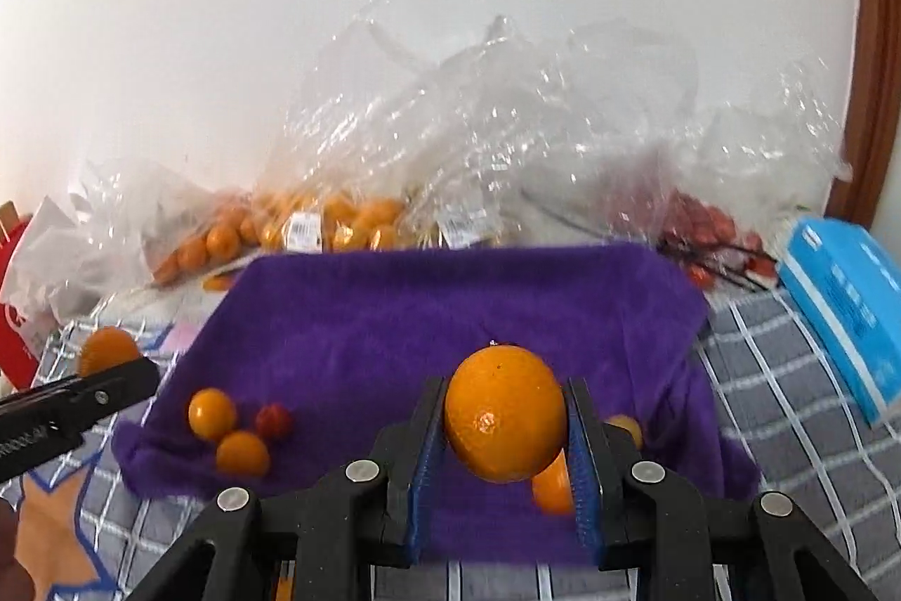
If they were matching objects, which would take up fewer pixels in this wrist-camera shot, the small orange @ [503, 408] or the red fruit @ [272, 421]?
the red fruit
In a mirror-image copy of the picture, is the small orange @ [503, 408] farther left than the red fruit @ [272, 421]?
yes
Coming at the small orange @ [503, 408] from the side opposite the red fruit @ [272, 421]: is that the right or left in the camera image?
right
